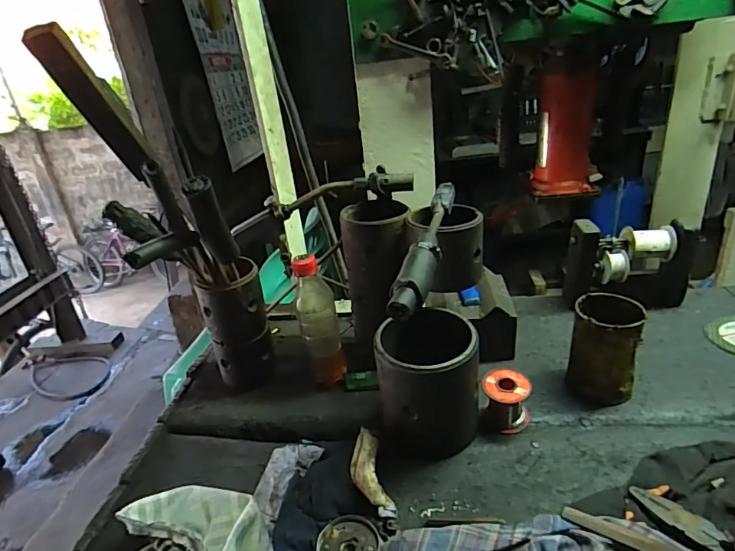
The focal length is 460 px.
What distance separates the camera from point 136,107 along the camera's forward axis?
1.918m

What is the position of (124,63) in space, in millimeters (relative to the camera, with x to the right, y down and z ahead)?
(-978, -855, 1831)

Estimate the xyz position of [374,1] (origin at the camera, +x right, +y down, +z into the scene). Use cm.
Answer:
(1.0, -43.0, 71.5)

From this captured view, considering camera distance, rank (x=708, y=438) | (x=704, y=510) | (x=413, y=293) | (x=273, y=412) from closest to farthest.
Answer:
(x=413, y=293)
(x=704, y=510)
(x=708, y=438)
(x=273, y=412)

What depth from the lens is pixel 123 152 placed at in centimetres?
43.0

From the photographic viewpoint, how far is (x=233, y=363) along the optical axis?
2.042 ft

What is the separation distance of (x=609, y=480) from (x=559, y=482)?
4.9 centimetres

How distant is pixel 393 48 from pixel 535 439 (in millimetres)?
610

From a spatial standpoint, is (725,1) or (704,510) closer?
(704,510)

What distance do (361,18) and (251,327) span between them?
0.514m

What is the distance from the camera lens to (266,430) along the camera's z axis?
0.606 metres

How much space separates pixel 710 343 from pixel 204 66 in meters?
2.238

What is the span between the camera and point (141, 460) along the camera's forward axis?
1.787 feet

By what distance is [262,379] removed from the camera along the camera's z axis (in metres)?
0.652

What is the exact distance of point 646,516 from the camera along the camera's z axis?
16.46 inches

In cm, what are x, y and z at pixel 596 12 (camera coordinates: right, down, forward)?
(34.8, -40.0, 69.1)

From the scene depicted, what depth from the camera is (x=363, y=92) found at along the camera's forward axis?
0.788m

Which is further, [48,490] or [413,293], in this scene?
[48,490]

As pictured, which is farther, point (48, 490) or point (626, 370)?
point (48, 490)

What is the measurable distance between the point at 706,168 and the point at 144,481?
1310mm

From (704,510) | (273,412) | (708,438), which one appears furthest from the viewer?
(273,412)

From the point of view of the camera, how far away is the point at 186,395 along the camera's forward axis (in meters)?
0.646

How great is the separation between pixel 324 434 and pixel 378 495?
0.152 metres
